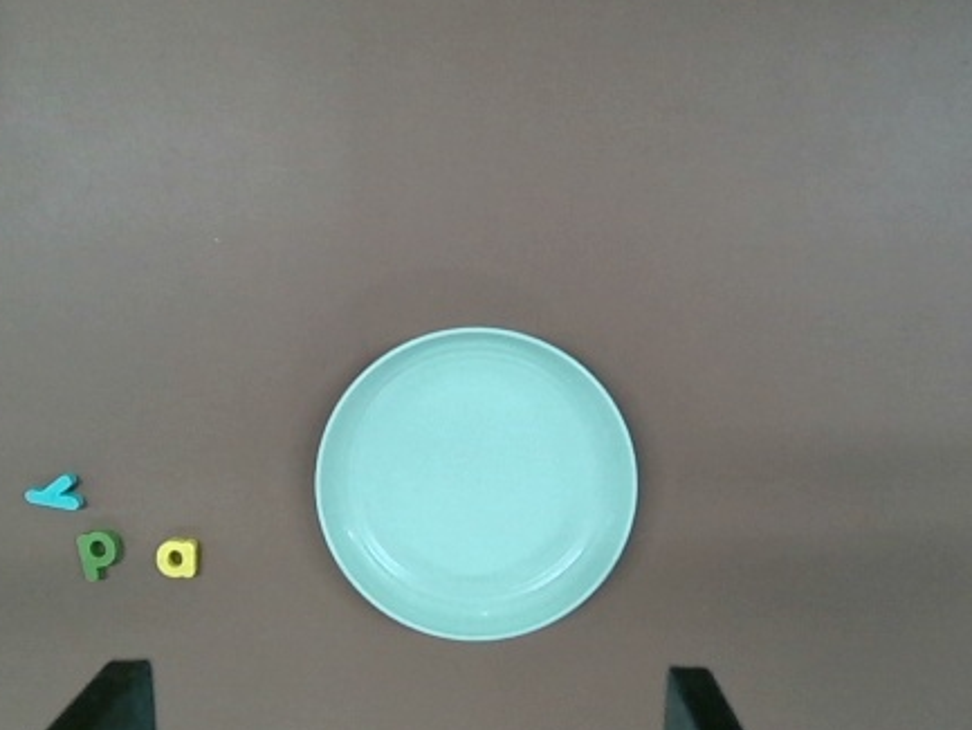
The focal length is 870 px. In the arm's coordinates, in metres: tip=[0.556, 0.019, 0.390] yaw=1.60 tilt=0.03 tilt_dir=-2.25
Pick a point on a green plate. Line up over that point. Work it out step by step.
Green plate: pixel (479, 484)
Spot straight below the gripper: (467, 406)
Error right in the picture ≈ 0.007 m
Error up in the picture ≈ -0.050 m
Picture right, in the arm's axes = (cos(yaw), sin(yaw)) = (cos(1.60), sin(1.60)) = (-0.029, 1.000)
Picture up, in the arm's axes = (-sin(yaw), cos(yaw)) = (-1.000, -0.029)
Move = error right × picture right + error up × picture up = 0.007 × (-0.029, 1.000) + (-0.050) × (-1.000, -0.029) = (0.050, 0.008) m
Target = tip + move = (0.556, 0.019) + (0.050, 0.008) = (0.606, 0.027) m
Distance to move = √(0.050² + 0.008²) = 0.051 m
Lined up before the move (within 0.02 m)? 0.051 ≥ 0.02, so no
